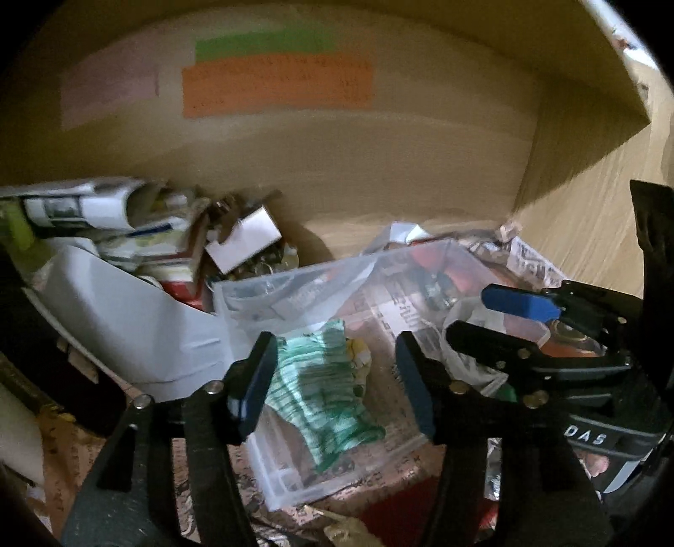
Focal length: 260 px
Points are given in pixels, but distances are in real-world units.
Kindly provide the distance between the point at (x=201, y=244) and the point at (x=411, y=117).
280mm.
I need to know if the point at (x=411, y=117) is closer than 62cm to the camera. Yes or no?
Yes.
